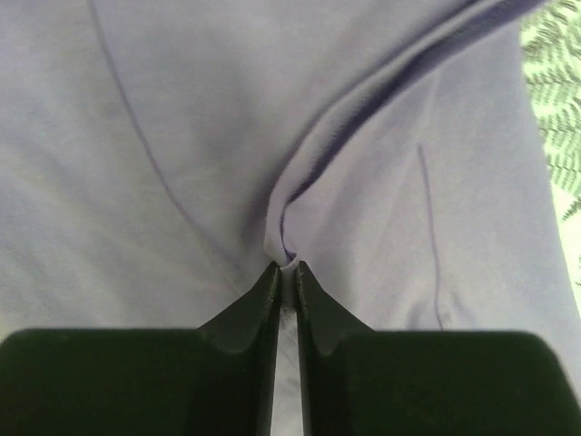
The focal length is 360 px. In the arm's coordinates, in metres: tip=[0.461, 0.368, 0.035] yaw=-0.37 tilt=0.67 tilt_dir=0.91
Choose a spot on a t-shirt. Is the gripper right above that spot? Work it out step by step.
T-shirt: pixel (191, 143)
Where the gripper would land: (287, 267)
Error right in the image ~ -0.037 m
Error up in the image ~ 0.051 m
Image right, in the arm's axes = (cos(yaw), sin(yaw)) = (cos(-0.37), sin(-0.37)) = (0.932, -0.362)
Image up, in the arm's axes = (-sin(yaw), cos(yaw)) = (0.362, 0.932)
Move = error right * image right + error up * image up = -0.037 * (0.932, -0.362) + 0.051 * (0.362, 0.932) = (-0.016, 0.061) m
Goal = tip + move = (0.461, 0.368) + (-0.016, 0.061) = (0.445, 0.429) m
Distance to move = sqrt((-0.016)**2 + 0.061**2) = 0.063 m
Lined up (within 0.02 m)? 0.063 >= 0.02, so no
